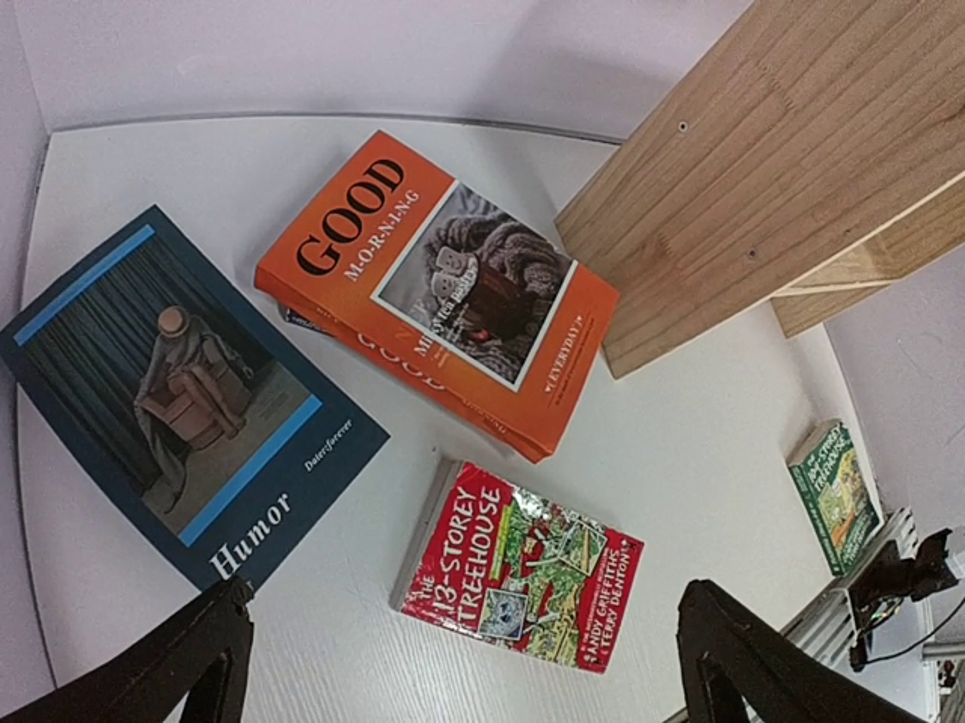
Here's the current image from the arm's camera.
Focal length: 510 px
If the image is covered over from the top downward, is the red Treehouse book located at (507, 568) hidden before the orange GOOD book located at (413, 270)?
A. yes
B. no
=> B
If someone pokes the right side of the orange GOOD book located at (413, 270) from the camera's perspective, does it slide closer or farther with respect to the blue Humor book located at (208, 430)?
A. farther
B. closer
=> B
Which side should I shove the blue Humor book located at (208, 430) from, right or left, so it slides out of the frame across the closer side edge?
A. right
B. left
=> A
